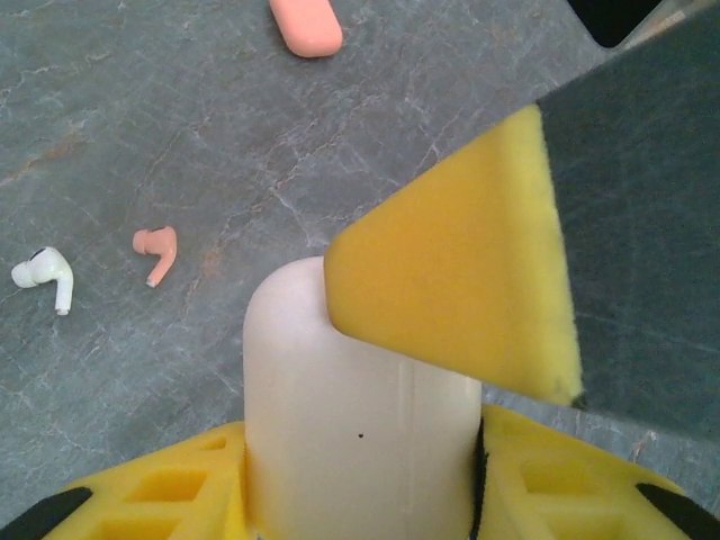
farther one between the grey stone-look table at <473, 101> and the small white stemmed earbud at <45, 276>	The grey stone-look table.
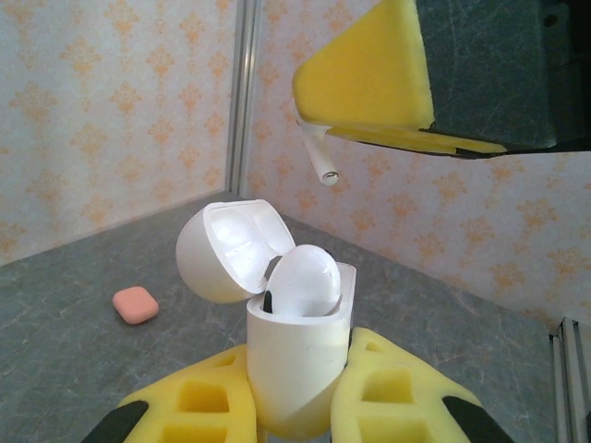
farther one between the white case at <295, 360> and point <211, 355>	Point <211, 355>.
